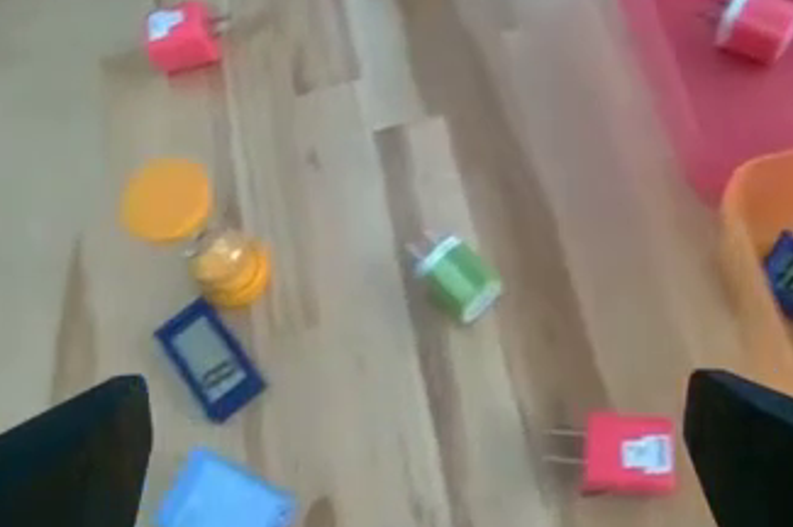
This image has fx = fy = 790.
1. Which one is more distant from the lens: the red charger at x=628, y=440 or the small display at x=201, y=342?
small display
2. Width across the small display at x=201, y=342, please. Report lengths in mm.
34
